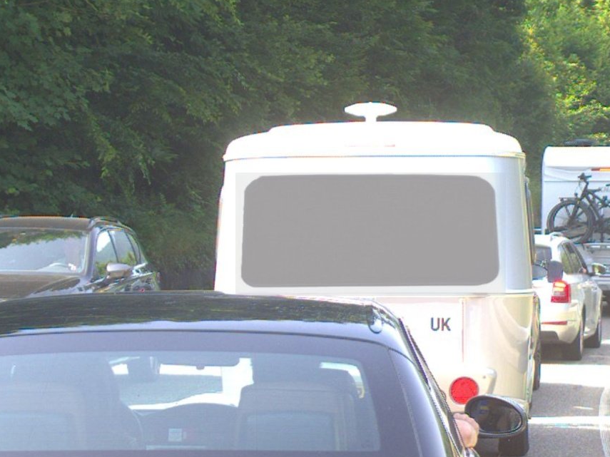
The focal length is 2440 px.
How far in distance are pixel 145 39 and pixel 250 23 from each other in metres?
3.04

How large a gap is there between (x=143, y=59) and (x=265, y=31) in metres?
4.32

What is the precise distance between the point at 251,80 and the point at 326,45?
5.94ft

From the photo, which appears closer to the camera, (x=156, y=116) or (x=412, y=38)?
(x=156, y=116)

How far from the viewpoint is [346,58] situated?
143ft

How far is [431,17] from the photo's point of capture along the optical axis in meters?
52.4

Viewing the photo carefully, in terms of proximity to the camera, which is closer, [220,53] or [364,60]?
[220,53]

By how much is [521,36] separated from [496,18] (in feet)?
2.97

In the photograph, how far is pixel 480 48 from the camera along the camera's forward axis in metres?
65.3

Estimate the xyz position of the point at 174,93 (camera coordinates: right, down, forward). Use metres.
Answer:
(-2.10, -2.15, 39.39)

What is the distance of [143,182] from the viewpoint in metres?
39.1

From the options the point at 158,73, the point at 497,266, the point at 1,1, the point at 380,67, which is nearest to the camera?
the point at 497,266

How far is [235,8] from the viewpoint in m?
37.1

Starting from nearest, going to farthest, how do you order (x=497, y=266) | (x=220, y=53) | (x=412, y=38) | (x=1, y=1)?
(x=497, y=266), (x=1, y=1), (x=220, y=53), (x=412, y=38)

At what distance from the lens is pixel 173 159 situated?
37.8m

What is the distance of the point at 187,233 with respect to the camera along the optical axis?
40.8 meters

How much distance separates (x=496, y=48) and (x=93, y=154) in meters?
30.4

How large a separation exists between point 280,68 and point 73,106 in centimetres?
723

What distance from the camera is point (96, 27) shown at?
36928 mm

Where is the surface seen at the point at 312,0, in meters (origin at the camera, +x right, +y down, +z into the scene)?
(0.13, -4.21, 45.53)

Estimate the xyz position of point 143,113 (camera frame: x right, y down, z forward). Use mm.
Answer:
(-2598, -1834, 39225)

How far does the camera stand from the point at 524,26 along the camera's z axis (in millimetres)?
68284

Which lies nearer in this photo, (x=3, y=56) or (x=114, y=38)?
(x=3, y=56)
